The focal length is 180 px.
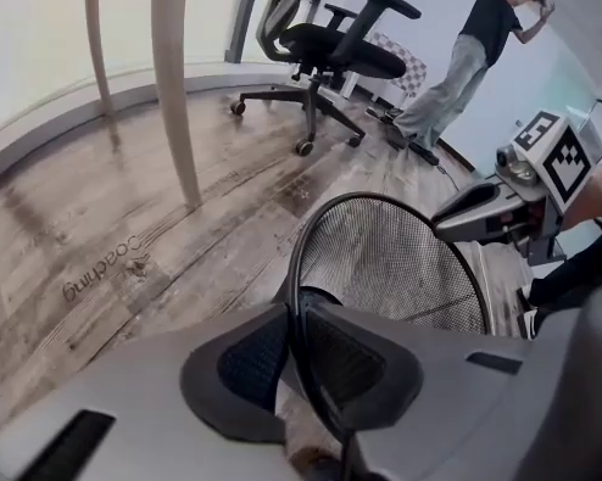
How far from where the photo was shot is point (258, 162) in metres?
0.560

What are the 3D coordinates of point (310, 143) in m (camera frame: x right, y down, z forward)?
(0.036, -0.365, 0.630)

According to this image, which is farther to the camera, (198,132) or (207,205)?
(198,132)

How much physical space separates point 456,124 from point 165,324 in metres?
3.290

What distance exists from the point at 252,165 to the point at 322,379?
57.5 cm

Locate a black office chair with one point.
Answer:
[332,37]

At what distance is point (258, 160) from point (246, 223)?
267mm

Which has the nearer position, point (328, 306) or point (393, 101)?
point (328, 306)

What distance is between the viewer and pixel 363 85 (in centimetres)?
210.4

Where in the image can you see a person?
(470, 37)

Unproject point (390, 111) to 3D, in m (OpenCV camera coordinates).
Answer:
(0.980, -1.359, 1.571)

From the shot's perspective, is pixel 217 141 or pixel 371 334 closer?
pixel 371 334

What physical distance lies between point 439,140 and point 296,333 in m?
3.171

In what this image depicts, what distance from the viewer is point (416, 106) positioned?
0.973 meters

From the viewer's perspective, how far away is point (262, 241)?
1.378 ft

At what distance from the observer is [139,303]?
0.860 ft

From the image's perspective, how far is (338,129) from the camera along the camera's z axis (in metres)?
0.972

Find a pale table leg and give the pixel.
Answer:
(174,49)

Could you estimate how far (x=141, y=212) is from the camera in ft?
1.113

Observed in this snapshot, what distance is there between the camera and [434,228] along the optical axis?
0.629ft
